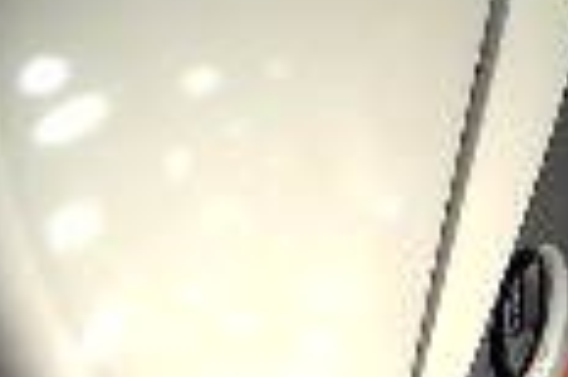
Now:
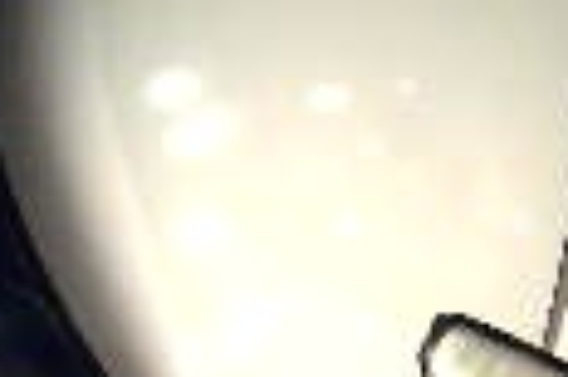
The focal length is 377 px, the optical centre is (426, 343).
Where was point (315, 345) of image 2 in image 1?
[207, 346]
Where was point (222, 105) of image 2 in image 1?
[117, 113]
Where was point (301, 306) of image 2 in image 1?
[191, 309]
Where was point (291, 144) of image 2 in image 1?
[186, 155]
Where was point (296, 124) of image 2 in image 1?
[192, 137]
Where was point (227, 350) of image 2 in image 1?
[113, 357]
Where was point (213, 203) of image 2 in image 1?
[100, 209]
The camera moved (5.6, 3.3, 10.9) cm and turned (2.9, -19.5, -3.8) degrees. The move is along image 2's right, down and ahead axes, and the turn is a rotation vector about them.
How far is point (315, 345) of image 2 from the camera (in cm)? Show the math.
Same point in image 1: (207, 346)
Lens distortion: too large to triangulate
Depth by eye ≈ 117.8 cm
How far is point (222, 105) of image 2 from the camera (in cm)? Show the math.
Same point in image 1: (117, 113)
Lens distortion: too large to triangulate
Depth by eye ≈ 73.5 cm
